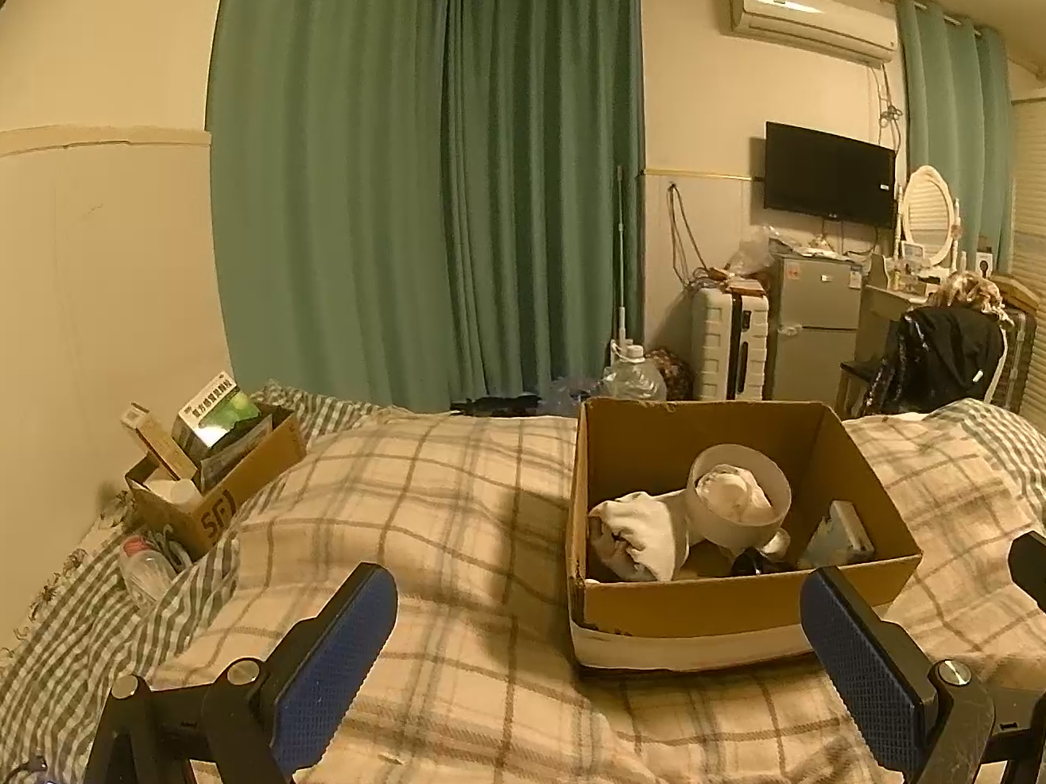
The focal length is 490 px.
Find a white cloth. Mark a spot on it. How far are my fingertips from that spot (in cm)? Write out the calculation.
Where the fingertips would meet: pixel (596, 556), depth ≈ 13.1 cm
White cloth: pixel (640, 532), depth ≈ 33.0 cm
Forward = object depth - fingertip depth = 33.0 - 13.1 = 19.9 cm
Right of the fingertips ≈ 3.0 cm
Down from the fingertips ≈ 3.6 cm
Total distance = sqrt(forward^2 + right^2 + down^2) = sqrt(19.9^2 + 3.0^2 + 3.6^2) = 20.4 cm
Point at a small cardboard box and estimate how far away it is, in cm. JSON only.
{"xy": [199, 529], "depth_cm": 36.1}
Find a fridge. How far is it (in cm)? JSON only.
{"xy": [816, 295], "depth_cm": 184.4}
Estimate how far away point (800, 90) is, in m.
1.79
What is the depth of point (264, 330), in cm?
84.6
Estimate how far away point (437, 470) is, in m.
0.39
